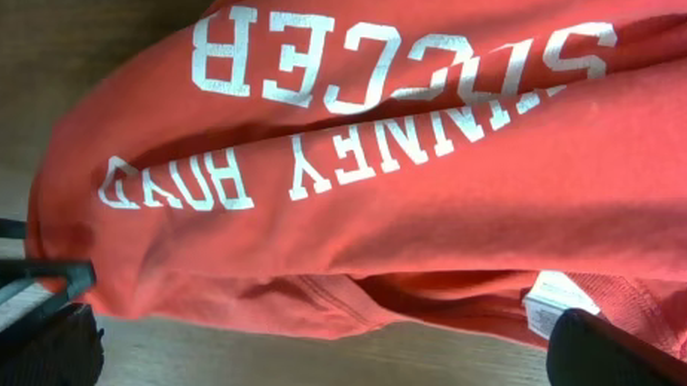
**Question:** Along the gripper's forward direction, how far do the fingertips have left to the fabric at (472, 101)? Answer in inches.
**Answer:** Moving straight along its axis, the tool tip reaches the level of the fabric after 6.8 inches.

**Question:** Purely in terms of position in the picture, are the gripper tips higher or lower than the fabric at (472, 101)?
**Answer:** In the picture, the gripper tips appear lower than the fabric at (472, 101).

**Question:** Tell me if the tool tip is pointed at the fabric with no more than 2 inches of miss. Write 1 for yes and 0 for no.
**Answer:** 0

